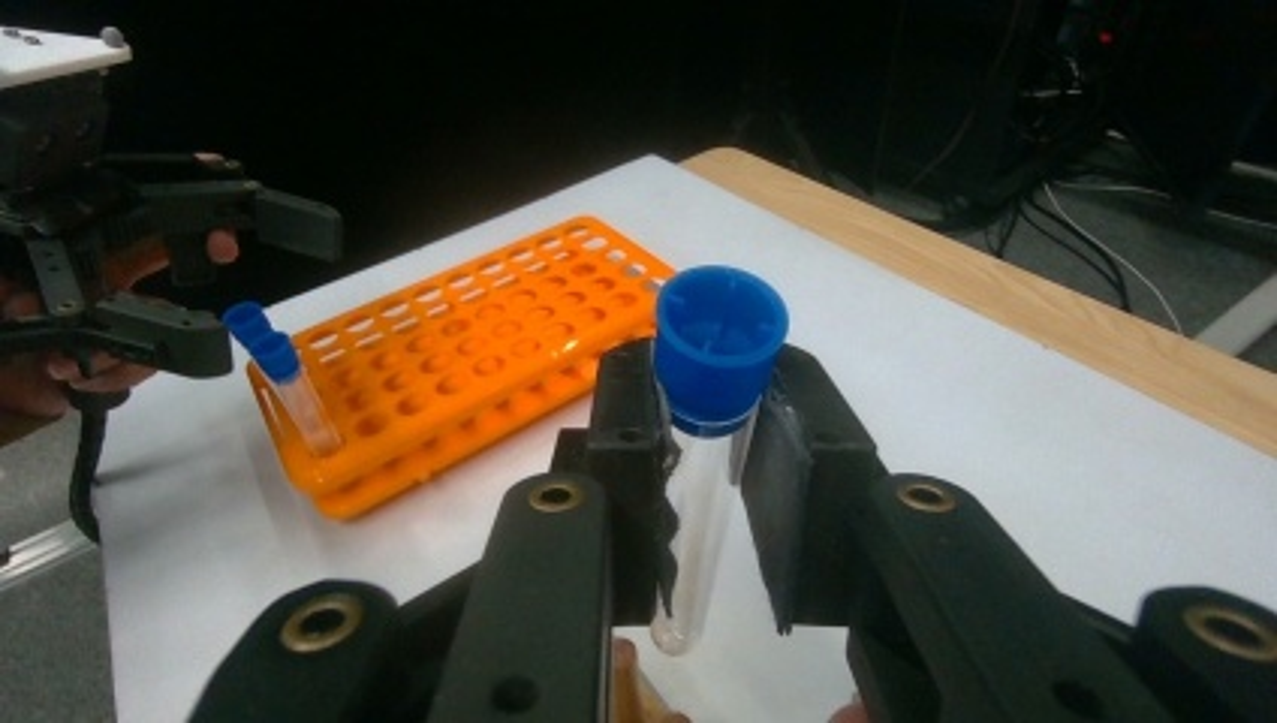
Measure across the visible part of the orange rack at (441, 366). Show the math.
True span: about 23.8 cm
Opposite edges: (278, 449), (655, 260)
Span in pixels = sqrt((655 - 278)^2 + (449 - 260)^2) = 422 px
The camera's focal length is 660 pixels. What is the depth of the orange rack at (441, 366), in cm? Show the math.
Depth = focal length * true span / span in pixels = 660 * 23.8 / 422 = 37.2 cm
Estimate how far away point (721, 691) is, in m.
0.266
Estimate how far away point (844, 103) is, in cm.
153.7
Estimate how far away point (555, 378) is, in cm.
38.3
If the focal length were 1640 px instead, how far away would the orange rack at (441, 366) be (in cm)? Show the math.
Depth = focal length * true span / span in pixels = 1640 * 23.8 / 422 = 92.5 cm
